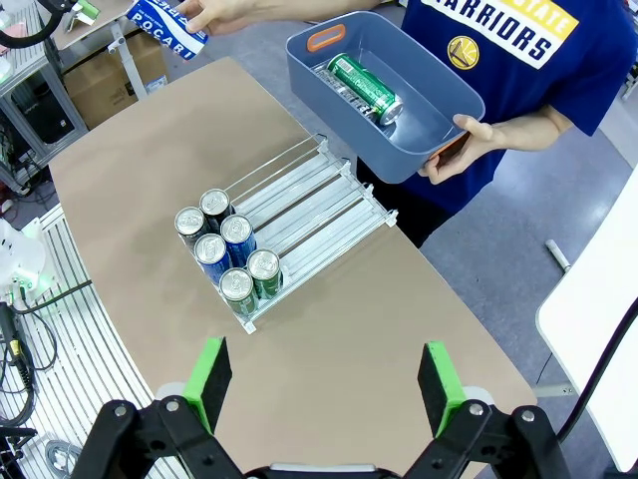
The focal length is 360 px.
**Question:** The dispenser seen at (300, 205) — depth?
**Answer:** Roughly 74.3 cm.

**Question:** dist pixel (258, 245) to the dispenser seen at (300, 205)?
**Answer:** About 12.4 cm.

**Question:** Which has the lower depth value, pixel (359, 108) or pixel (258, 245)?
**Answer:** Pixel (359, 108), I think.

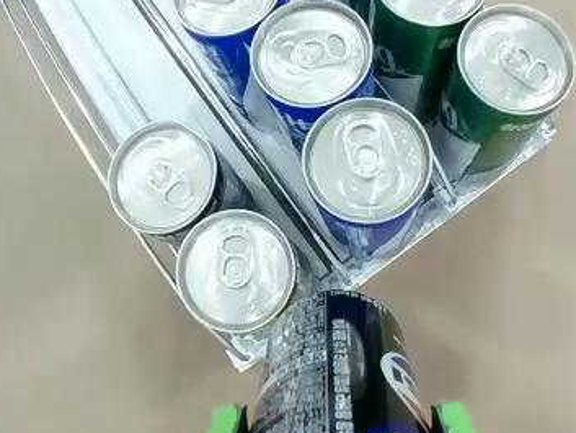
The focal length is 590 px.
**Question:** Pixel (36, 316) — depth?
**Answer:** Roughly 39.2 cm.

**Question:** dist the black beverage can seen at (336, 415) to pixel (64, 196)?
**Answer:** About 33.3 cm.

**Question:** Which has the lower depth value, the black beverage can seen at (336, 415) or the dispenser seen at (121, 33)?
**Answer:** The black beverage can, I think.

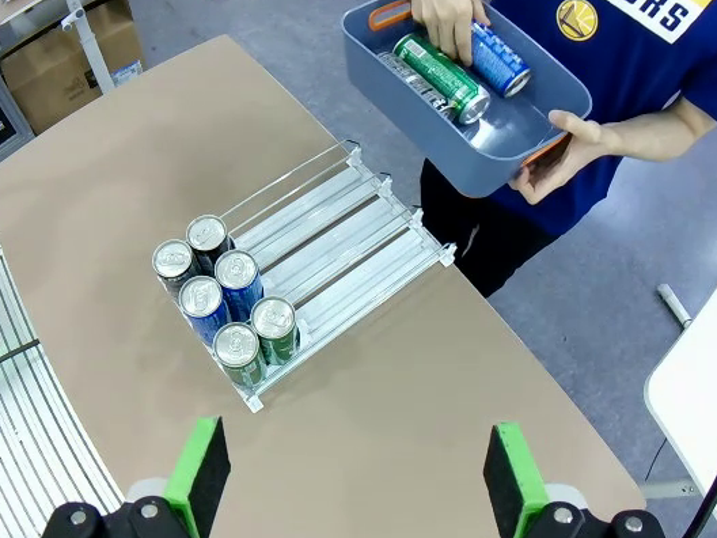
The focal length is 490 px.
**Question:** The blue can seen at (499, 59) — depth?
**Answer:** Roughly 55.1 cm.

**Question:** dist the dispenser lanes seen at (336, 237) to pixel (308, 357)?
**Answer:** About 19.3 cm.

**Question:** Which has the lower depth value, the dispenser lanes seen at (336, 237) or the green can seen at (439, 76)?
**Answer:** The green can, I think.

